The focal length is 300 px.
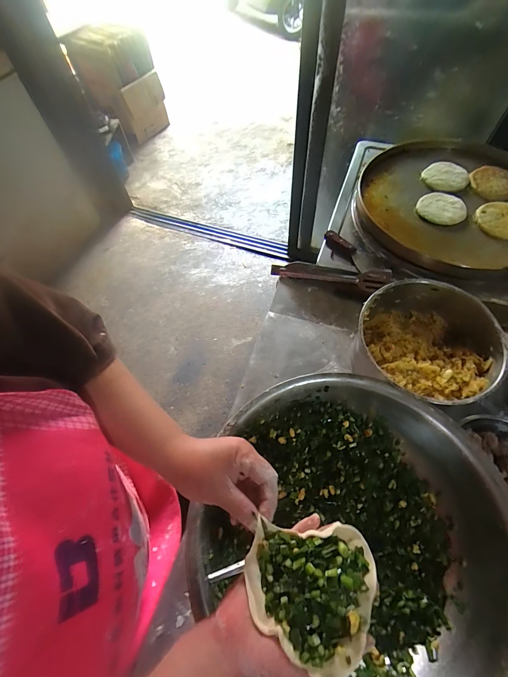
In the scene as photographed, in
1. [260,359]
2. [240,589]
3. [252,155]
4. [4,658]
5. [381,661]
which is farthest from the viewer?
[252,155]

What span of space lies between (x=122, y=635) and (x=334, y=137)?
1.428m

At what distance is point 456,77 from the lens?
2.942 ft

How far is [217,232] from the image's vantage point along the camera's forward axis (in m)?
1.813

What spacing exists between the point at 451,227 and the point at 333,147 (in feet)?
2.153

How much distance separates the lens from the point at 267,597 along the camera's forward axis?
261 millimetres

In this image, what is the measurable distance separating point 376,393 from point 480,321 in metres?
0.224

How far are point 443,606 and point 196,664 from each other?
32.3 centimetres

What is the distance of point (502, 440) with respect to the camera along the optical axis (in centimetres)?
46.8

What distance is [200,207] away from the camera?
190.2 centimetres

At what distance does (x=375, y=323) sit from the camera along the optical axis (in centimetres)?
57.8

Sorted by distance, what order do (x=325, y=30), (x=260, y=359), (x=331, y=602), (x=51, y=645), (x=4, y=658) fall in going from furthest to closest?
(x=325, y=30) → (x=260, y=359) → (x=331, y=602) → (x=51, y=645) → (x=4, y=658)

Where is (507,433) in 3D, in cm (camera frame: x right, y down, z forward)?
(39.3, 14.8, 46.9)

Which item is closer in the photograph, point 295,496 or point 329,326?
point 295,496

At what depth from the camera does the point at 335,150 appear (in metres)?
1.216

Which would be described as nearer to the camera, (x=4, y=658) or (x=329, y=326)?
(x=4, y=658)

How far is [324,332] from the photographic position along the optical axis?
2.015 ft

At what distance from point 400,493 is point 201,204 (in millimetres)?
1878

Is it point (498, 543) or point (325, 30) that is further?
point (325, 30)

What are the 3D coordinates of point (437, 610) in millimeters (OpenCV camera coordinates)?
(227, 337, 375)

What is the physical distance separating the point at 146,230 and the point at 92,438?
5.874 feet

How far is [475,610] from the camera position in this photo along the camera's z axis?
13.93 inches

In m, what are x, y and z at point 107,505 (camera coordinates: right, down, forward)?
(-0.121, 0.138, 0.249)
